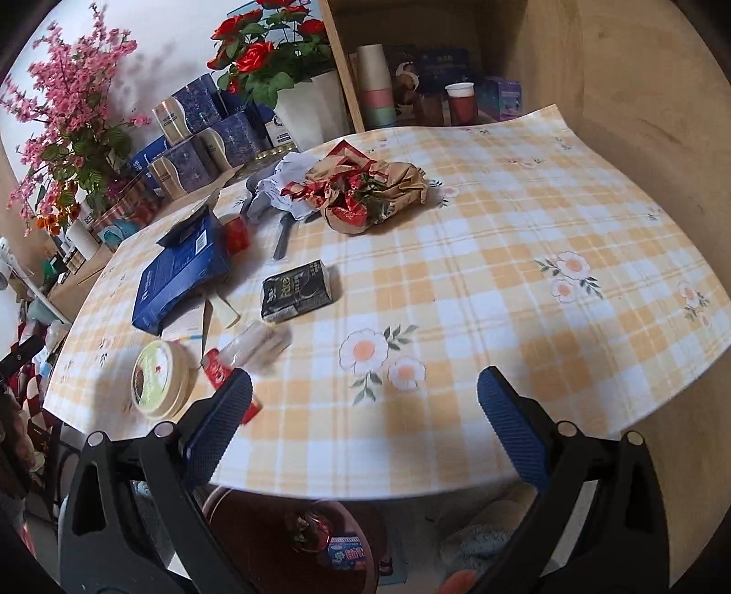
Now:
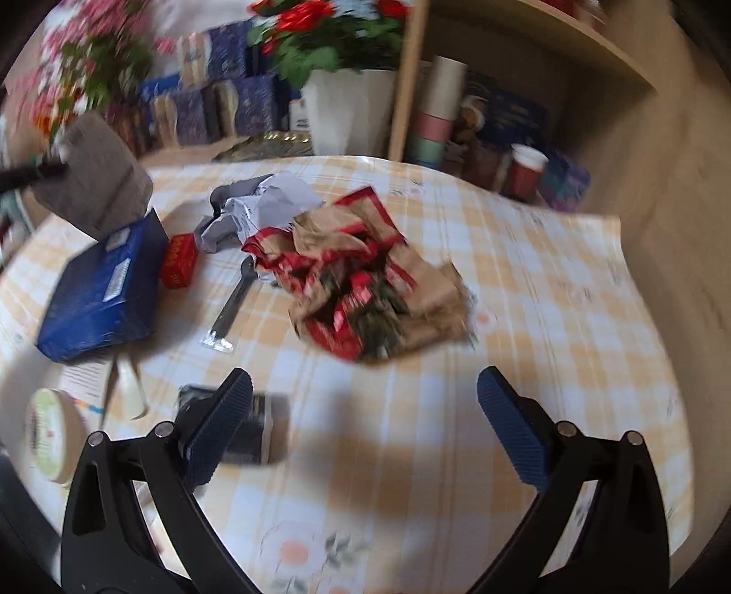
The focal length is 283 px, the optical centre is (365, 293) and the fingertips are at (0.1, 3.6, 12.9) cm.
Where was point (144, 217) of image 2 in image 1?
[203, 212]
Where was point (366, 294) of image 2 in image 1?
[359, 183]
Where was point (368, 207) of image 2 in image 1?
[348, 153]
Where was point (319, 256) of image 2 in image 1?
[327, 180]
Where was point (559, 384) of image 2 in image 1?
[522, 209]
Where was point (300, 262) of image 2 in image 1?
[318, 186]
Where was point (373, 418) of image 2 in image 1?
[392, 256]
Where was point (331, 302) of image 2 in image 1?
[341, 195]
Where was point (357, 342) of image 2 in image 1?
[363, 209]
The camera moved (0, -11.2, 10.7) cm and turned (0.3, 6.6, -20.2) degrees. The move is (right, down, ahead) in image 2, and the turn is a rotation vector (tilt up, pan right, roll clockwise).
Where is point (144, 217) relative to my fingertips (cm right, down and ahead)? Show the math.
In image 1: (203, 212)
Lens distortion: too large to triangulate
Depth: about 19.2 cm
Right of the camera: about -20.3 cm
Down from the camera: about -6.9 cm
From the fingertips = (right, down, depth) - fingertips = (-20.3, -6.9, 19.2) - (0.1, 3.6, 12.9) = (-20.4, -10.5, 6.3) cm
Between the fingers? no
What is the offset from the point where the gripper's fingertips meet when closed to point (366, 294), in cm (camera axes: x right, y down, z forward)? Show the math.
In image 1: (359, 183)
Lens distortion: too large to triangulate
Depth: about 16.7 cm
Right of the camera = (x - centre x) * depth / focal length = (366 - 365) * 16.7 / 283 = 0.1 cm
Down from the camera = (y - centre y) * depth / focal length = (294 - 293) * 16.7 / 283 = 0.1 cm
From the fingertips = (right, down, depth) - fingertips = (0.1, 0.1, 16.7) - (0.1, 3.6, 12.9) = (0.0, -3.5, 3.8) cm
Between the fingers? no
